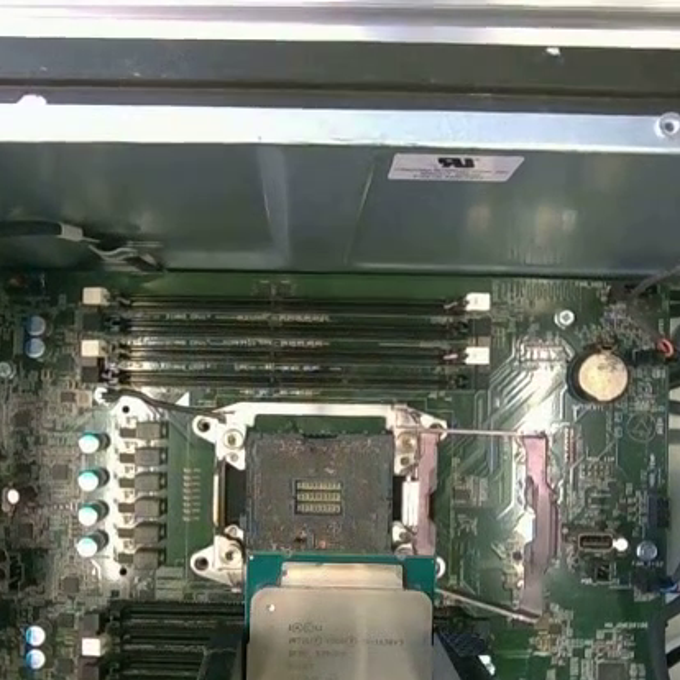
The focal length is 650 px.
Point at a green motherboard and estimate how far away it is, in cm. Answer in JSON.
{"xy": [25, 544], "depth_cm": 26.7}
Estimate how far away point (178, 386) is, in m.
0.267
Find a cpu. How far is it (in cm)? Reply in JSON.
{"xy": [339, 674], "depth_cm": 15.2}
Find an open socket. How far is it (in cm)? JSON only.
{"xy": [319, 490], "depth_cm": 26.4}
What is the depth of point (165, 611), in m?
0.265
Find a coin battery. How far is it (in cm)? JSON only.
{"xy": [598, 375], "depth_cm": 26.2}
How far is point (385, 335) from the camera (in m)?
0.265
